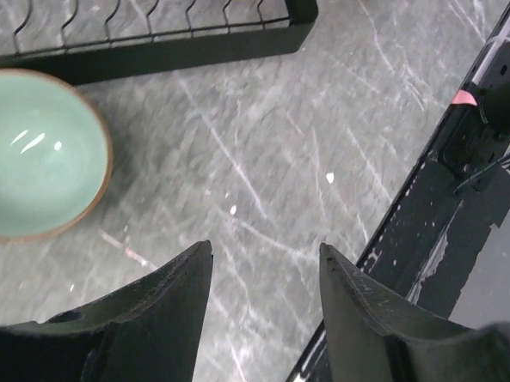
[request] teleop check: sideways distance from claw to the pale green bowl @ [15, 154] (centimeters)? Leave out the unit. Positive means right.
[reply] -19.8
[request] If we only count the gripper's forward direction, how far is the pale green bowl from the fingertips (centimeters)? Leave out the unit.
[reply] 12.9
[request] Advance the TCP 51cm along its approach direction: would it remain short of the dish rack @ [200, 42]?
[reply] no
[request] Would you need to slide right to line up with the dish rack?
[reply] no
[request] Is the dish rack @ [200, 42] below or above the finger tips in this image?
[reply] above
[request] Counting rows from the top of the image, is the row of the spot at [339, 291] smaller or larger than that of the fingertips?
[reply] larger
